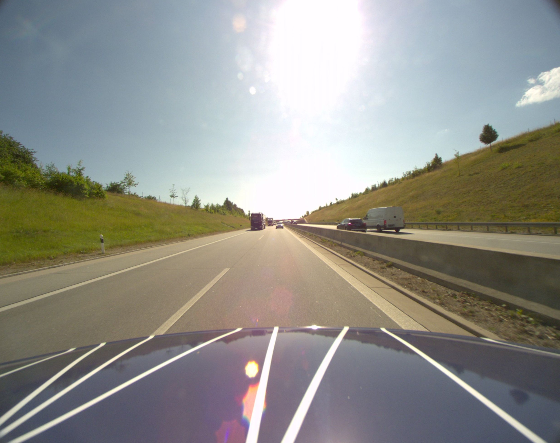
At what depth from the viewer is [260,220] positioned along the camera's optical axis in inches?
1722

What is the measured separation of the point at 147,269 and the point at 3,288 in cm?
368

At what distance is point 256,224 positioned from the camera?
43736 millimetres

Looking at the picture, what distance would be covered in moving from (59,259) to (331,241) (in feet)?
48.0

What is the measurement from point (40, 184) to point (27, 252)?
11.7 m

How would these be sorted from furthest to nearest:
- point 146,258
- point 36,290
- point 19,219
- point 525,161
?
point 525,161 > point 19,219 > point 146,258 > point 36,290

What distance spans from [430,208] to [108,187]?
5629 cm

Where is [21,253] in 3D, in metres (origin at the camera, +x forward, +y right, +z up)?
(9.16, -11.72, -1.44)

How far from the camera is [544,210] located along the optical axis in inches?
654

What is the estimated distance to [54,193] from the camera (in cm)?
1738

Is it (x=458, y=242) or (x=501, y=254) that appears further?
(x=458, y=242)

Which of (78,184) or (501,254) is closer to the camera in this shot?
(501,254)

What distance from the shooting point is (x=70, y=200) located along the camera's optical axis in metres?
18.7

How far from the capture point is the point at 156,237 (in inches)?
745

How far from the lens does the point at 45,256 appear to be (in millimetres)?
9721

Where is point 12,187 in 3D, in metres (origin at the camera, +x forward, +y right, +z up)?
(14.60, -19.33, 2.41)

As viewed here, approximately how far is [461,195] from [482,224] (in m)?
15.3

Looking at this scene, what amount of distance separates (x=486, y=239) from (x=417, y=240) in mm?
3931

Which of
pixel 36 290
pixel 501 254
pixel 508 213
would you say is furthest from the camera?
pixel 508 213

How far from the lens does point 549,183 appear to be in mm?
19953

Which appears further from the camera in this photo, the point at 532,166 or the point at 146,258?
the point at 532,166

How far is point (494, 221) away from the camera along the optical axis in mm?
18272

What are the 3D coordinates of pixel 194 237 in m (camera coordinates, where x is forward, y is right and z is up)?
(25.34, -10.64, -1.93)
